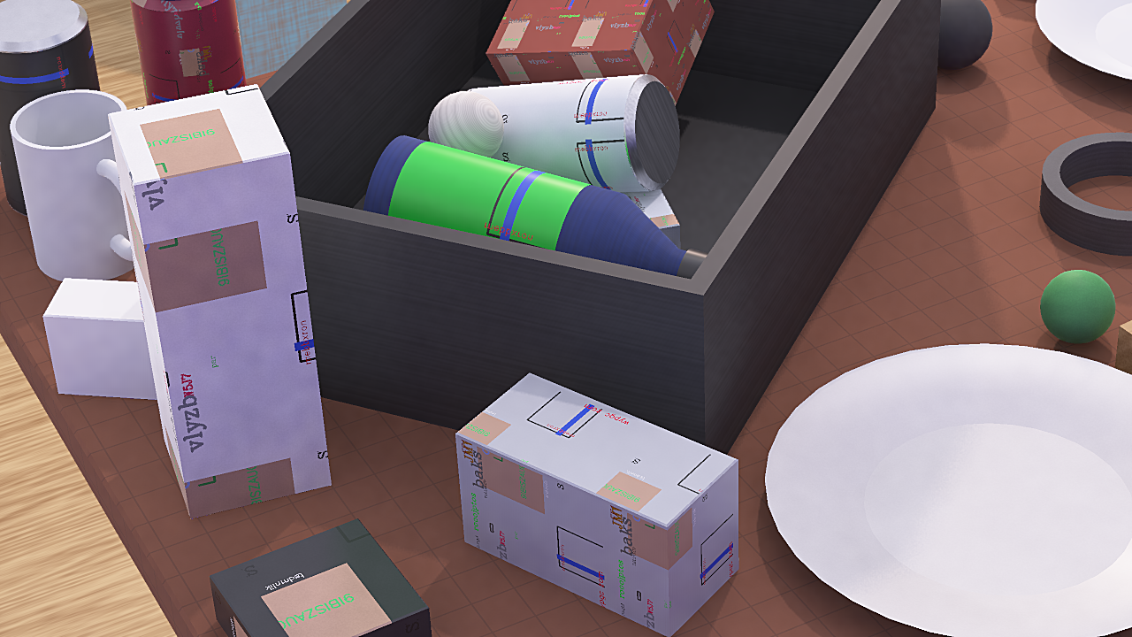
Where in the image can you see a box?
(599, 40)

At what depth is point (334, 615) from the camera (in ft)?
3.71

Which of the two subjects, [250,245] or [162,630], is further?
[162,630]

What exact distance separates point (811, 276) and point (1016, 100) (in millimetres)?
269

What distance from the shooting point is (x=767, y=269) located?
4.136 ft

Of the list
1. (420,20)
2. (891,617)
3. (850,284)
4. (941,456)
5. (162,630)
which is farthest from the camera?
(162,630)

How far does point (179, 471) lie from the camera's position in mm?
1234

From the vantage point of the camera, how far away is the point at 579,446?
45.70 inches

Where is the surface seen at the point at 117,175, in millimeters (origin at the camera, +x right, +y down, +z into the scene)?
(-249, -79, 1362)

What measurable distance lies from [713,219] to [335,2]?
6.333 ft

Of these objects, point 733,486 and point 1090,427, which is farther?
point 1090,427

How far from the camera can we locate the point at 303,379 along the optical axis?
3.976ft

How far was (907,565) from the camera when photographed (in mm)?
1180

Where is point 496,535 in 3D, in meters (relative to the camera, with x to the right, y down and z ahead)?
(-0.034, 0.106, 1.194)

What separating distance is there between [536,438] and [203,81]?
1.472ft

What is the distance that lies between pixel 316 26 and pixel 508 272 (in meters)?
2.14

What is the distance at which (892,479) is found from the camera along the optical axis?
1.23m

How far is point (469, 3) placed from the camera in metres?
1.56
